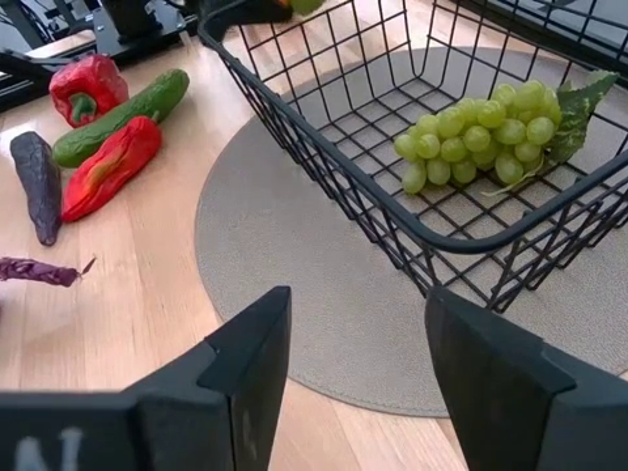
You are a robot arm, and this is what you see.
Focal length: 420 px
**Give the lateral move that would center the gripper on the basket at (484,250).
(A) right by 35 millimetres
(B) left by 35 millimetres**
A

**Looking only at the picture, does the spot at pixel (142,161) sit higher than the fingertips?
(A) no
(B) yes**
B

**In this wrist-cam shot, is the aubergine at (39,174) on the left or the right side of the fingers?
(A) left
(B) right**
A

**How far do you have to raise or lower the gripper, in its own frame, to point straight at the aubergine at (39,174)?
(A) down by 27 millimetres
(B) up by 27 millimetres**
A

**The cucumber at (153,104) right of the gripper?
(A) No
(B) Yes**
A

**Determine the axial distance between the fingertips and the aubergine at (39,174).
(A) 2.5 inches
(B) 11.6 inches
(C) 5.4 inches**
B

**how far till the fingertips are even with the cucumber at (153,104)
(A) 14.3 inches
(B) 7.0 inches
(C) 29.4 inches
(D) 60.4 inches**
A

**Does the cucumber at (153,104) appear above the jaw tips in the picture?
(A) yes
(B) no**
A

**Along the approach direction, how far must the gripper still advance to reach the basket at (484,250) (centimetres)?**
1.7 centimetres.

